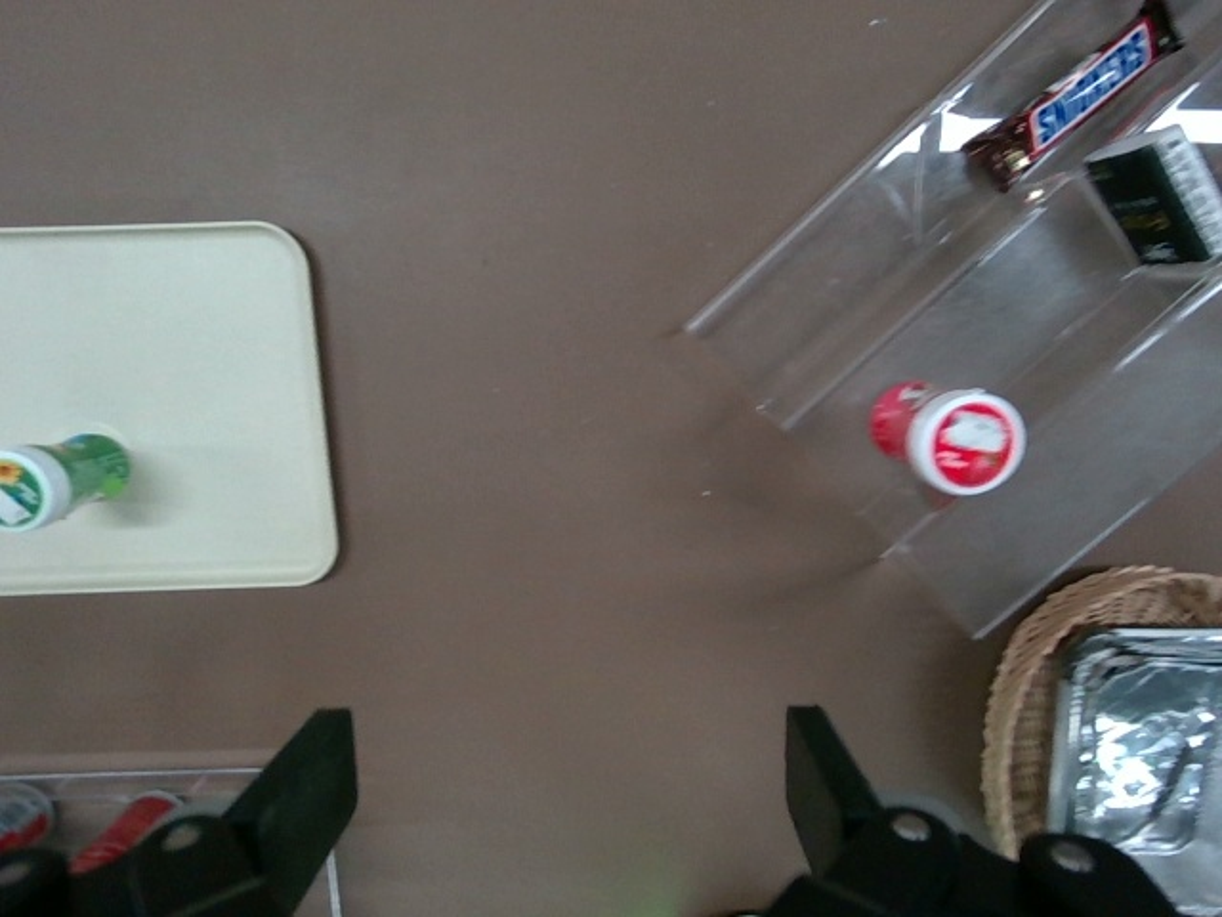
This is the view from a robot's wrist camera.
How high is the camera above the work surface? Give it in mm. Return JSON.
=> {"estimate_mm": 543}
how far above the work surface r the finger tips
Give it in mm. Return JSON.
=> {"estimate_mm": 401}
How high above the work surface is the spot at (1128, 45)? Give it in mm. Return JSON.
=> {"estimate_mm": 51}
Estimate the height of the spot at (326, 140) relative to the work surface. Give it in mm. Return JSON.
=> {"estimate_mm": 0}
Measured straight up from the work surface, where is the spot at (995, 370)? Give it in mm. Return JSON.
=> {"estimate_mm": 0}
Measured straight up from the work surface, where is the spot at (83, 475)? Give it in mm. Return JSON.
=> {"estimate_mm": 53}
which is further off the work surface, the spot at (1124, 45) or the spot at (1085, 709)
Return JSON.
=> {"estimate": "spot at (1085, 709)"}
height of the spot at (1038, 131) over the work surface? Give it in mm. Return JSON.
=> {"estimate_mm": 50}
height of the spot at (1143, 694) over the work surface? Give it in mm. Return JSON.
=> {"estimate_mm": 65}
